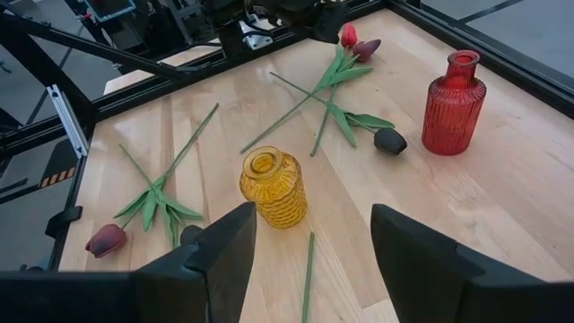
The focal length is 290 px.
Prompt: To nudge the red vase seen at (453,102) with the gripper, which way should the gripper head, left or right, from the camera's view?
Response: right

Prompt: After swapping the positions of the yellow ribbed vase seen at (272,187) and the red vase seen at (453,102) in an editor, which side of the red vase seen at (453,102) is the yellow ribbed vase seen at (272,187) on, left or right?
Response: right

